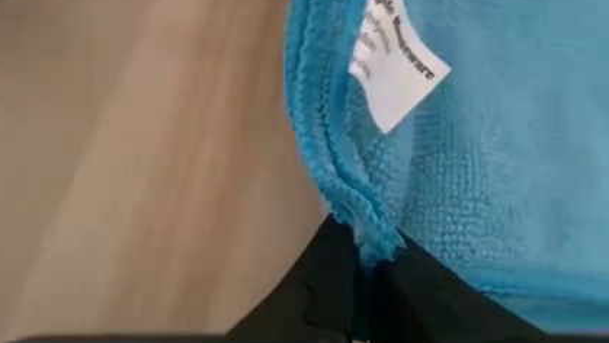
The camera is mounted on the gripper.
Please identify which of the small white sewn-in care tag at x=398, y=63 and the teal-blue microfiber towel at x=551, y=87 is nearest the camera.
Answer:
small white sewn-in care tag
How far does the camera sit from pixel x=124, y=218? Give it in centimeters. Round it.
Answer:
13
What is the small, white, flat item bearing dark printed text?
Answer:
A fabric label
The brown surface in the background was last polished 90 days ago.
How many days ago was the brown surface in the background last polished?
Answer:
The brown surface was last polished 90 days ago.
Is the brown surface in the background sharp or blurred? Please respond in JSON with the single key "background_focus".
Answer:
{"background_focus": "blurred"}
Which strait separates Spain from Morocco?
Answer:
The Strait of Gibraltar
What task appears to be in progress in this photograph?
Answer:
Gripping a towel by its edge
